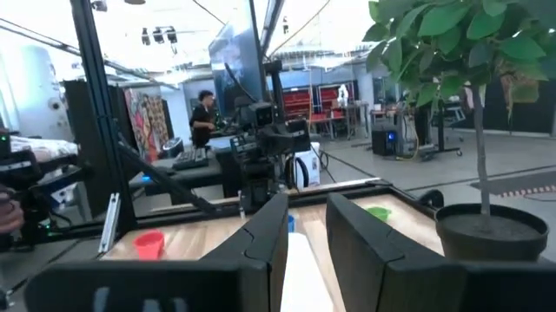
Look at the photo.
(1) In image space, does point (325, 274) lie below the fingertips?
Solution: Yes.
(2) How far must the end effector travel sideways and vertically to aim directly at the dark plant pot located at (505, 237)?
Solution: Go 0.276 m to the right and 0.163 m down.
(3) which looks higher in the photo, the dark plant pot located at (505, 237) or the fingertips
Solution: In the photo, the fingertips appear higher than the dark plant pot located at (505, 237).
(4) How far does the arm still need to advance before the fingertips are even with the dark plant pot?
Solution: 0.200 m in the pointing direction.
